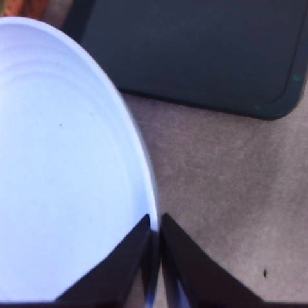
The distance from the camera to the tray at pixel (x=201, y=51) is 29.1 cm.
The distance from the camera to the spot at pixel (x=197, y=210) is 25.1 cm.
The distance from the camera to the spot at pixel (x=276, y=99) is 25.7 cm.
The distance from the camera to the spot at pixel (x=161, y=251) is 10.6 cm.
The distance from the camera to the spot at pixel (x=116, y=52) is 31.9 cm.
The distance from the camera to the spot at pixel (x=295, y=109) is 25.2 cm.
